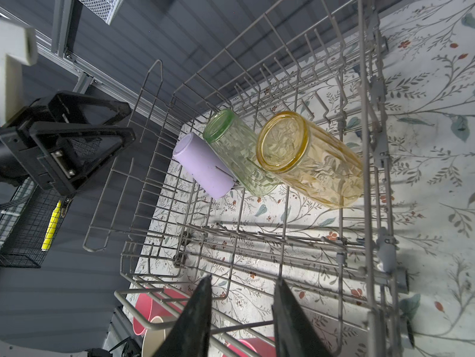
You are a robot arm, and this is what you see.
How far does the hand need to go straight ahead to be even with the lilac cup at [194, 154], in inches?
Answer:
Something like 11.7 in.
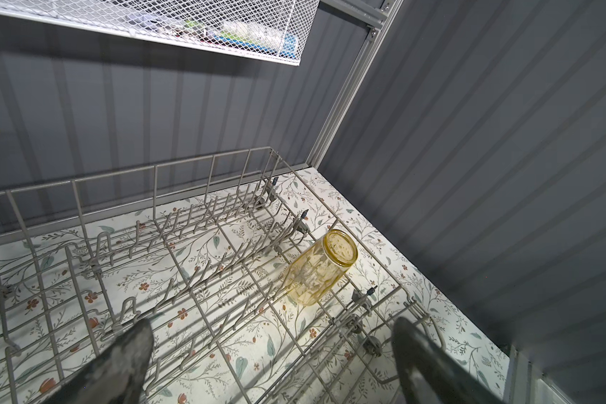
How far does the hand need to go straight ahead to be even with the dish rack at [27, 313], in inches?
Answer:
Something like 6.6 in.
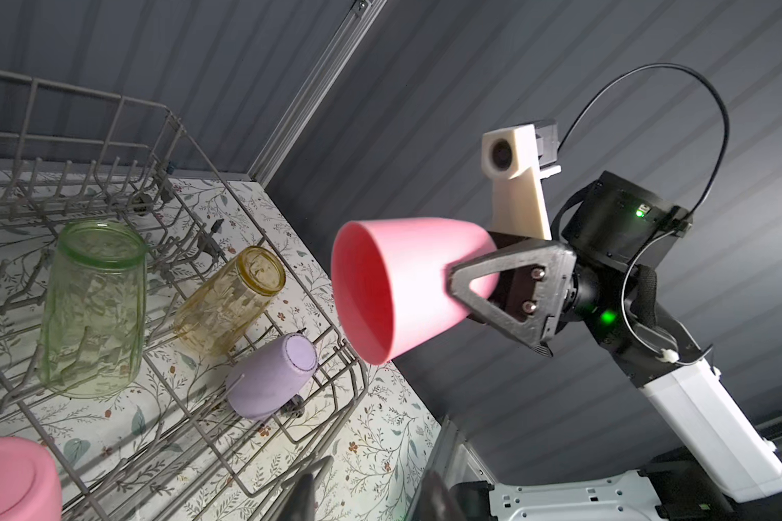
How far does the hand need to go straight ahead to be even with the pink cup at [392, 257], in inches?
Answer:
Something like 4.6 in.
